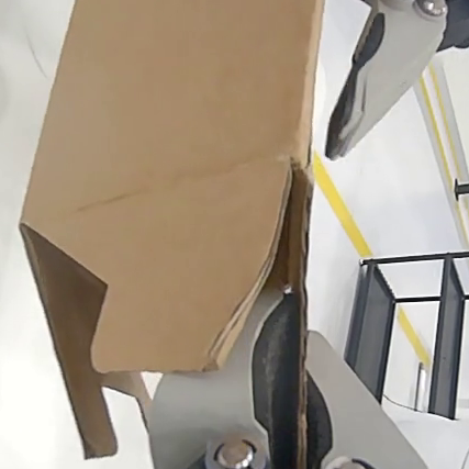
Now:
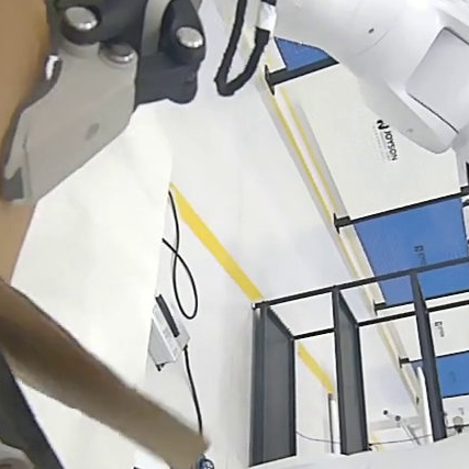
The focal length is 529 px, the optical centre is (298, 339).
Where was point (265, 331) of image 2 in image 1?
[369, 289]
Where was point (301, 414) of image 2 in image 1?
[390, 378]
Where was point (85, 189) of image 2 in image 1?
hidden
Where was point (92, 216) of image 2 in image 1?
hidden
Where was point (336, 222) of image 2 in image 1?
[457, 188]
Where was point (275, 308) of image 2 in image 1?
[382, 267]
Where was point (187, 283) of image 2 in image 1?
hidden
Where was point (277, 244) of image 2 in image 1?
[392, 204]
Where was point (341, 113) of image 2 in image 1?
out of view
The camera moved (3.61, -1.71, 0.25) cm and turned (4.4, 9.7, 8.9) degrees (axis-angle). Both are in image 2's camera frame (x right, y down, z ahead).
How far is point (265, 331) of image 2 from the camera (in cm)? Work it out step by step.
In image 1: (369, 289)
Lens distortion: small
Without the rotation = (369, 289) rotated by (-4.4, -9.7, -8.9) degrees = (274, 327)
Disparity in x = 274 - 265 = 9 px, too small to triangulate
Depth ≈ 238.2 cm
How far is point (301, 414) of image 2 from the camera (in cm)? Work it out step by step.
In image 1: (390, 378)
Lens distortion: small
Without the rotation = (390, 378) rotated by (-4.4, -9.7, -8.9) degrees = (308, 410)
Disparity in x = 308 - 301 = 7 px, too small to triangulate
Depth ≈ 275.0 cm
